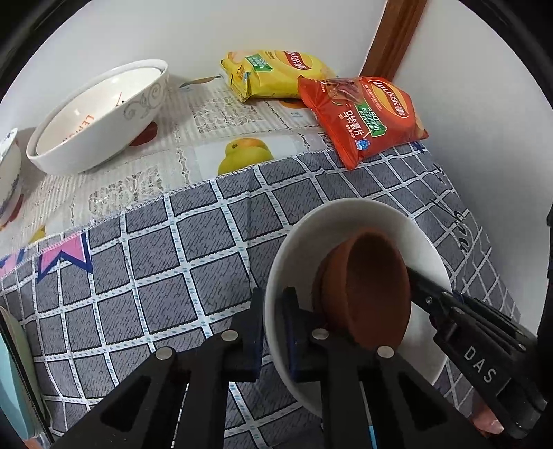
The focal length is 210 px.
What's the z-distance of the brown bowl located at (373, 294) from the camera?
About 11.9 centimeters from the camera.
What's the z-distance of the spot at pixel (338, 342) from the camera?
About 7.1 centimeters from the camera.
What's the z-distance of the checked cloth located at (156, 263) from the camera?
About 13.7 centimeters from the camera.
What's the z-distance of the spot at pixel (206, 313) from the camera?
About 13.0 centimeters from the camera.
